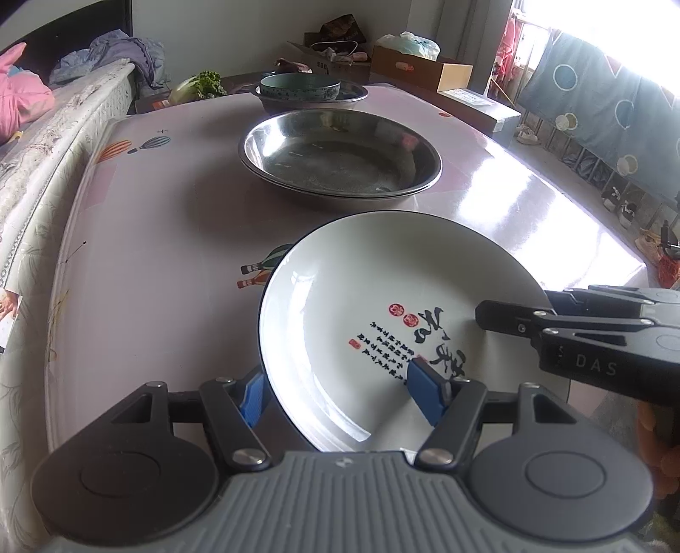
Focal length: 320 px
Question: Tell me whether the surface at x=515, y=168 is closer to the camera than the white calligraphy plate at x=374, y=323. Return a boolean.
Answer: false

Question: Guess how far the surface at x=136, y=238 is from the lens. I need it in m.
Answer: 0.227

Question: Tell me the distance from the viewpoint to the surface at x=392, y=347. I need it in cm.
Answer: 17.7

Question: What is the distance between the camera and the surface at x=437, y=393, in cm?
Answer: 10.2

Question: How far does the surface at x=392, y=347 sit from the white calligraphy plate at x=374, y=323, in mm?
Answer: 18

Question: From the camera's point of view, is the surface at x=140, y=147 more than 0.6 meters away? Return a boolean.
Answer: false

